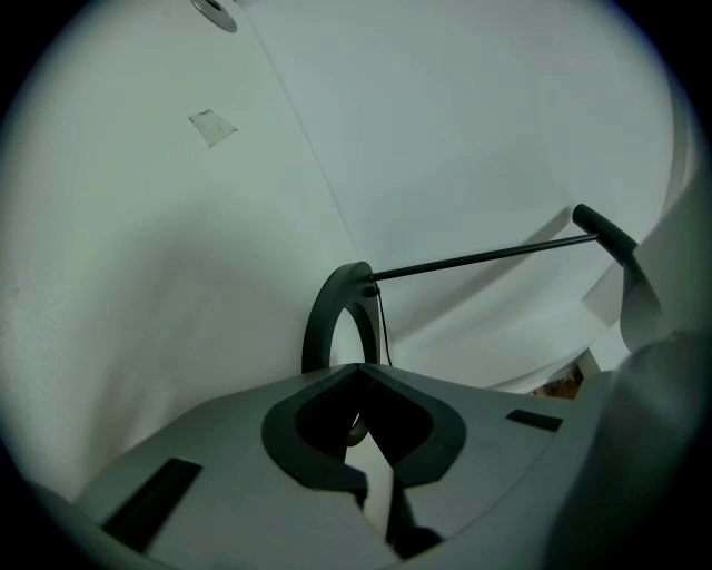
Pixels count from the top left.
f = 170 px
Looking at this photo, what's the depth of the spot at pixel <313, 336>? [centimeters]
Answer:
9.8 cm
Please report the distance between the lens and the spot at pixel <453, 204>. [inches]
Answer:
7.9 in
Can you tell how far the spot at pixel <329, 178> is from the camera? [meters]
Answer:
0.193 m
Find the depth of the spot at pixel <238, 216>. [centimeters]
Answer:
7.1 cm
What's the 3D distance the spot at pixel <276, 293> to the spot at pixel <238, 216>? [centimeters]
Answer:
4.5 cm
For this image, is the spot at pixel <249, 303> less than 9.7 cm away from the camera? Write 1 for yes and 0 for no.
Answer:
1
